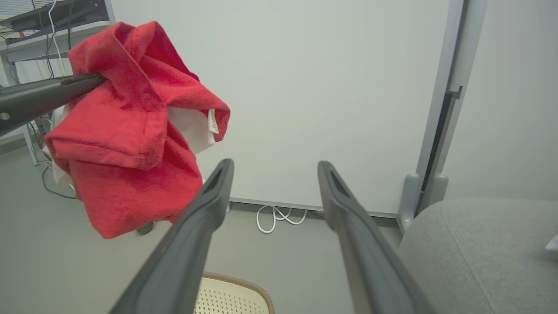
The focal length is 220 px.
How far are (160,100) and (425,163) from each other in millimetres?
724

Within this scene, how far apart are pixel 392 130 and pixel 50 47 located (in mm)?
1489

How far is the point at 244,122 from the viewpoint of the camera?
2.368 ft

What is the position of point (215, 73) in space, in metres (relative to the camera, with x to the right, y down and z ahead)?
(-0.195, -0.260, 0.674)

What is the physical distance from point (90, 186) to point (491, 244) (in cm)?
45.2

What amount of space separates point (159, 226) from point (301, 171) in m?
0.620

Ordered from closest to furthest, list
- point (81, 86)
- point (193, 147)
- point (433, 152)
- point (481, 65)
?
point (81, 86) → point (193, 147) → point (481, 65) → point (433, 152)

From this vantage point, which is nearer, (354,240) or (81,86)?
(354,240)

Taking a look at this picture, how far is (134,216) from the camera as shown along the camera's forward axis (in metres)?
0.149

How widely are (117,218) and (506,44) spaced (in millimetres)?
790

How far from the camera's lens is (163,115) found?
0.152 m

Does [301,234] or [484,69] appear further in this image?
[301,234]

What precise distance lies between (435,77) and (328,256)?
60.3 cm

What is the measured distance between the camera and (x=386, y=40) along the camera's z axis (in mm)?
529

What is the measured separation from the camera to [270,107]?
67.8 centimetres

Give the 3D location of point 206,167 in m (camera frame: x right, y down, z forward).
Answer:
(-0.278, 0.048, 0.843)

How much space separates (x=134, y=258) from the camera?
724 millimetres

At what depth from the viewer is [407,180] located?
2.187 feet

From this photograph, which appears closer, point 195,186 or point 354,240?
point 354,240

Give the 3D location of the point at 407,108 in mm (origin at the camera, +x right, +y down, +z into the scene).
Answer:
(362, -131, 584)

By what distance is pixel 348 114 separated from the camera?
63.0 centimetres

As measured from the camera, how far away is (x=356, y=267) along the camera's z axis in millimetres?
62

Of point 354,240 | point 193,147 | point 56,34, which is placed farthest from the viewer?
point 56,34
